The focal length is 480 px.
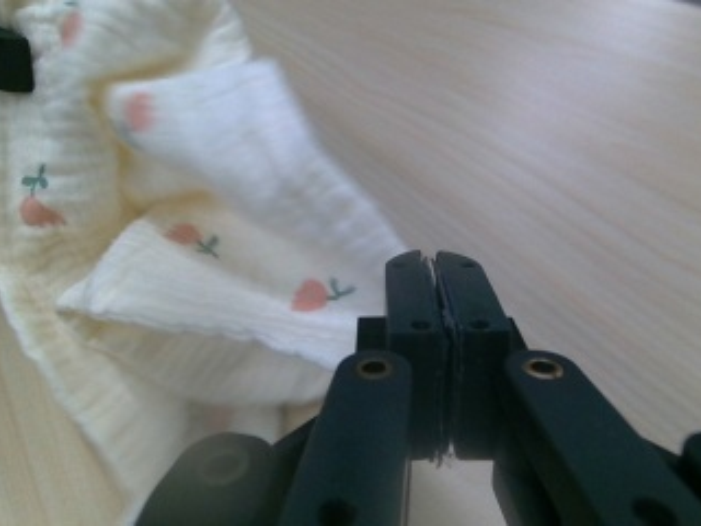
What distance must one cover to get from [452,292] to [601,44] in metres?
0.323

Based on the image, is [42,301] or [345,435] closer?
[345,435]

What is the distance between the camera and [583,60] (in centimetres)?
31.2

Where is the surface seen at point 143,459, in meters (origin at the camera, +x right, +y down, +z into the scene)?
(-0.077, 0.073, 0.184)

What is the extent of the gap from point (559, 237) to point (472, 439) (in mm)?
172

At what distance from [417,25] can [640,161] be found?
213mm

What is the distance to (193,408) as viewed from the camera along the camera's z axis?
18.7 centimetres

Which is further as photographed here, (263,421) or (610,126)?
(610,126)

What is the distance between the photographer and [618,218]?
225 mm

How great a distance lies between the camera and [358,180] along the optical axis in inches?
10.65

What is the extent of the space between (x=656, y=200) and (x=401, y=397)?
0.746 feet

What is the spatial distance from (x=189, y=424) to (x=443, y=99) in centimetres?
24.1

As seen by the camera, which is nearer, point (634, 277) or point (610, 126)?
point (634, 277)

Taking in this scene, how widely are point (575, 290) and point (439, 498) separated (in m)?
0.106

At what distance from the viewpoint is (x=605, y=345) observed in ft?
0.611

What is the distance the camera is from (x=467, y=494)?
0.162 metres

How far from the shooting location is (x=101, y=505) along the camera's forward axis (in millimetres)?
181

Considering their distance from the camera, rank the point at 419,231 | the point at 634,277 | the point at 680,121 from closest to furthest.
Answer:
the point at 634,277
the point at 419,231
the point at 680,121

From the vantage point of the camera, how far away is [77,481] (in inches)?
7.42

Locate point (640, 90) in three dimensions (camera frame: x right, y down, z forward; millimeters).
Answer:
(182, -108, 283)

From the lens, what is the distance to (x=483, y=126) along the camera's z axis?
28.4 cm

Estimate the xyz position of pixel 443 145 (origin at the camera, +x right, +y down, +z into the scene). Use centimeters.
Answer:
(5.5, -6.9, 27.8)

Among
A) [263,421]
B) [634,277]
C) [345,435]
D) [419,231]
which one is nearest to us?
[345,435]
